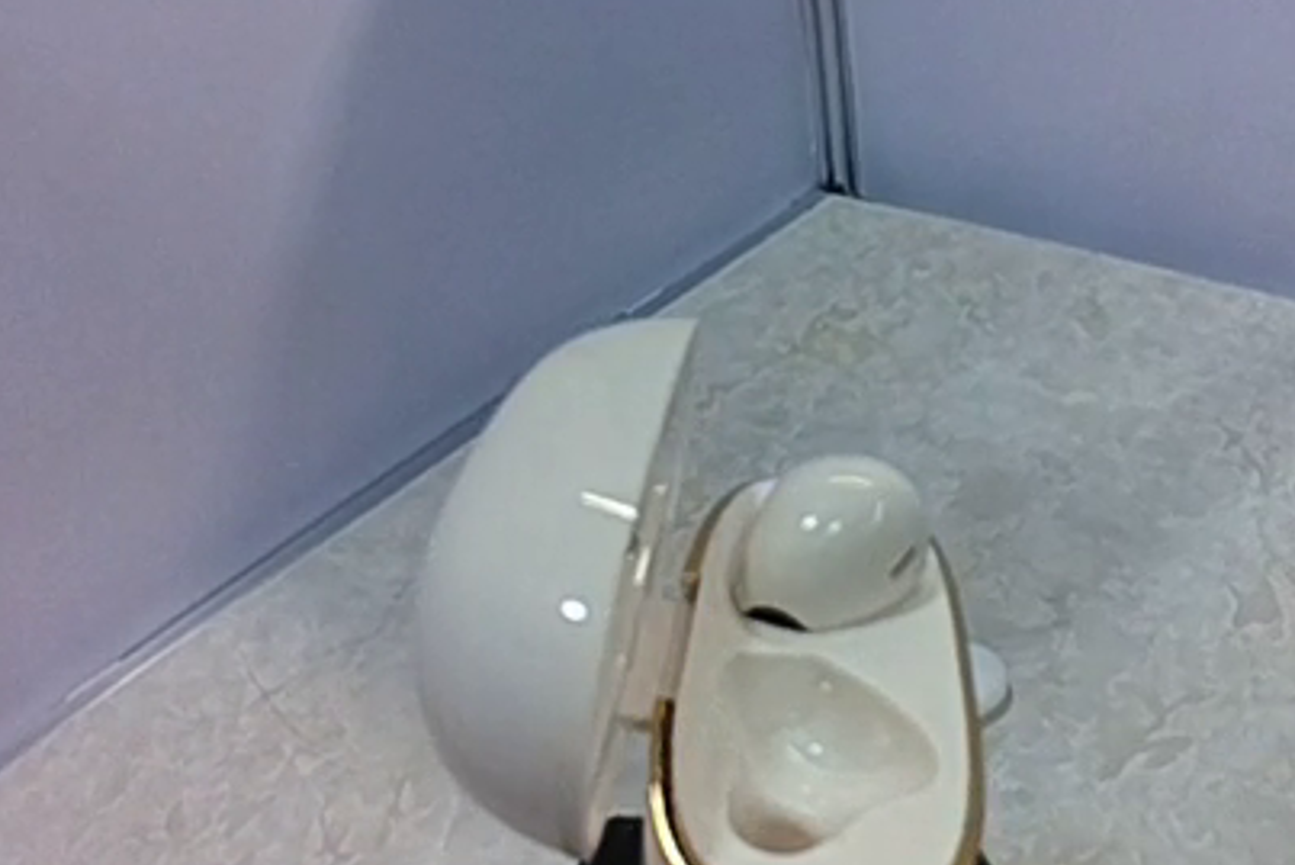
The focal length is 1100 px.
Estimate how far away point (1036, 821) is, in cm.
44.1
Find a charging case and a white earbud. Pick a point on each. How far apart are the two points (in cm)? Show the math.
Charging case: at (811, 799), depth: about 6.7 cm
White earbud: at (840, 532), depth: about 8.1 cm
Difference in the image plane: about 1.5 cm
Depth difference = 8.1 - 6.7 = 1.4 cm
Straight-line distance = sqrt(difference in the image plane^2 + depth difference^2) = sqrt(1.5^2 + 1.4^2) = 2.1 cm
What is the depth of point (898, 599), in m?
0.082
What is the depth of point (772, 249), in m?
0.948
